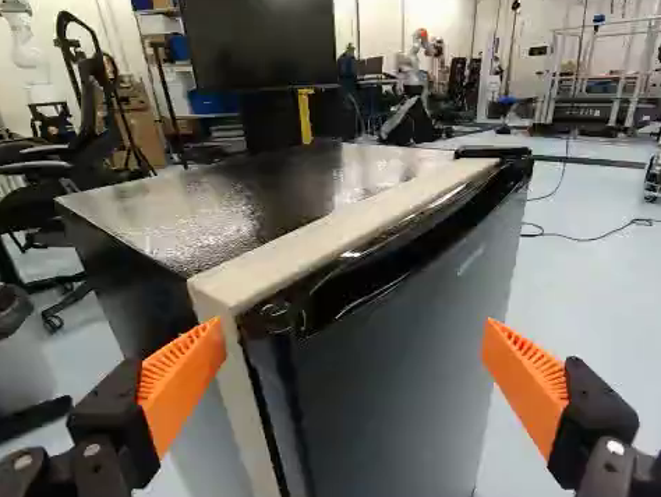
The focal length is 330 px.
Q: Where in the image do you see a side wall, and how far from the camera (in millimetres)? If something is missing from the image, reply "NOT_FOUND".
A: 127,278, 303 mm
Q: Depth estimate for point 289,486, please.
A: 228 mm.
